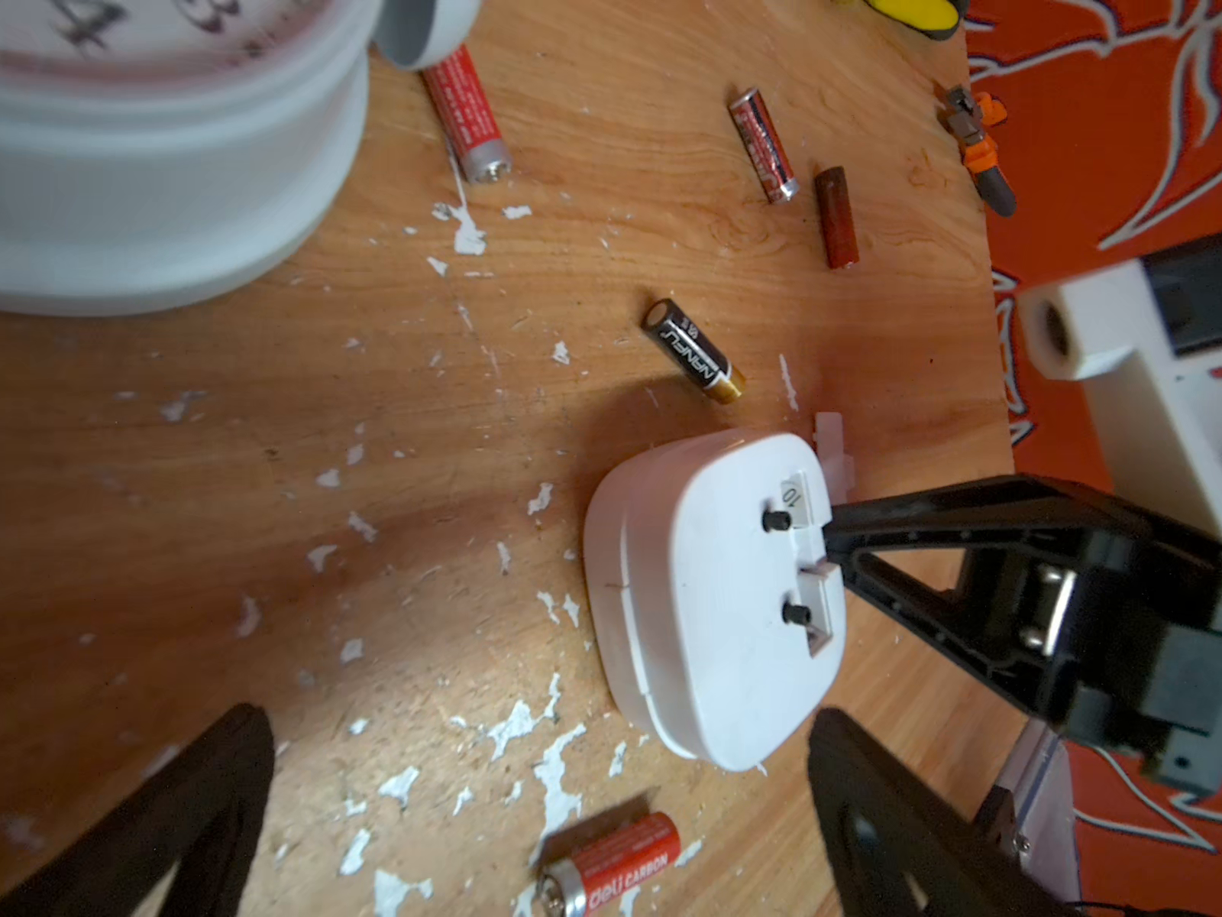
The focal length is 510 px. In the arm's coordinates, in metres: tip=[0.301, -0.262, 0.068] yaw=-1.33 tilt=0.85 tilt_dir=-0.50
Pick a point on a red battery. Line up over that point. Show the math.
Red battery: at (586, 880)
Spot straight below the gripper: (434, 667)
Gap right in the image ≈ 0.043 m
Gap up in the image ≈ -0.060 m
Image right, in the arm's axes = (cos(yaw), sin(yaw)) = (cos(-1.33), sin(-1.33)) = (0.238, -0.971)
Image up, in the arm's axes = (-sin(yaw), cos(yaw)) = (0.971, 0.238)
Move = gap right × image right + gap up × image up = 0.043 × (0.238, -0.971) + (-0.060) × (0.971, 0.238) = (-0.048, -0.056) m
Goal = tip + move = (0.301, -0.262) + (-0.048, -0.056) = (0.253, -0.318) m
Length of the move = √((-0.048)² + (-0.056)²) = 0.074 m
Lined up before the move (within 0.02 m)? 0.074 ≥ 0.02, so no
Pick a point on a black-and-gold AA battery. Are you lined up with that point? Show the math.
Black-and-gold AA battery: at (673, 329)
Spot straight below the gripper: (434, 667)
Gap right in the image ≈ 0.082 m
Gap up in the image ≈ 0.098 m
Image right, in the arm's axes = (cos(yaw), sin(yaw)) = (cos(-1.33), sin(-1.33)) = (0.238, -0.971)
Image up, in the arm's axes = (-sin(yaw), cos(yaw)) = (0.971, 0.238)
Move = gap right × image right + gap up × image up = 0.082 × (0.238, -0.971) + 0.098 × (0.971, 0.238) = (0.115, -0.056) m
Goal = tip + move = (0.301, -0.262) + (0.115, -0.056) = (0.416, -0.318) m
Length of the move = √(0.115² + (-0.056)²) = 0.128 m
Lined up (within 0.02 m)? 0.128 ≥ 0.02, so no
